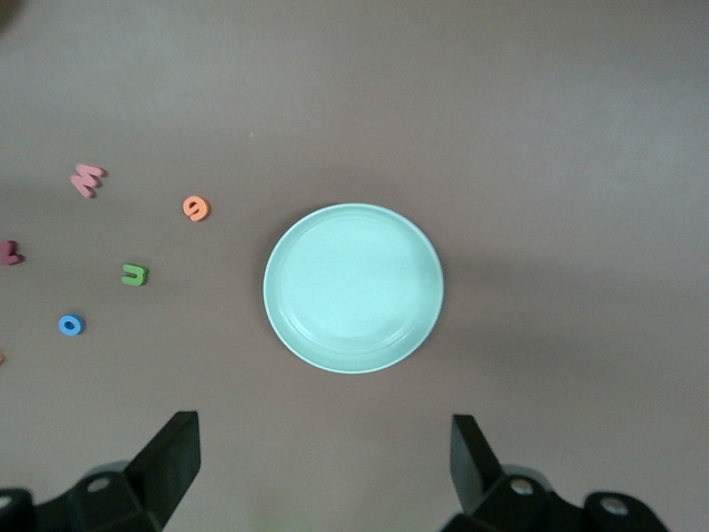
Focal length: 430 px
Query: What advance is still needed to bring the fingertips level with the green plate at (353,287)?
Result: Still 0.331 m.
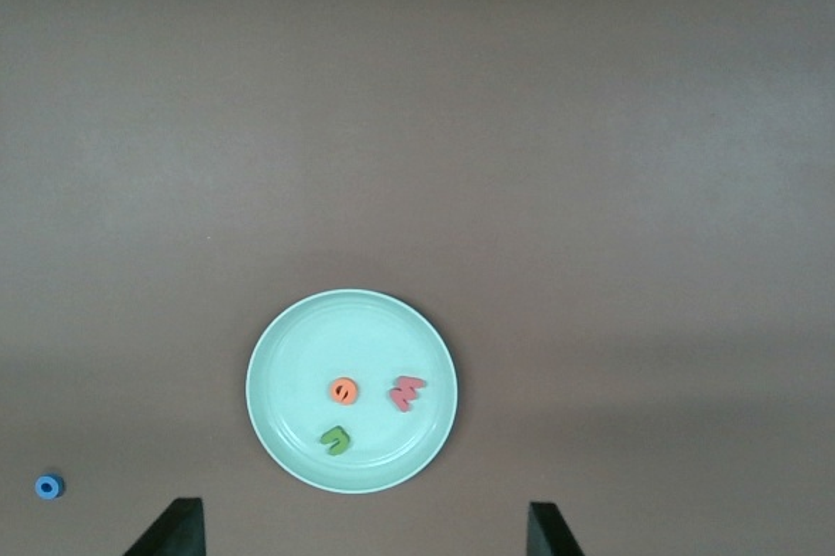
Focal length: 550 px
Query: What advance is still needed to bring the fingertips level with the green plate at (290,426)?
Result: Still 0.368 m.
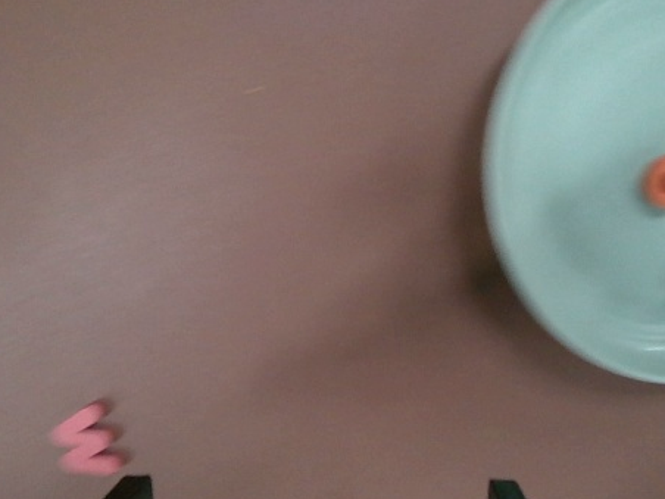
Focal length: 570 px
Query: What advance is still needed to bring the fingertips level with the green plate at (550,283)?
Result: Still 0.102 m.
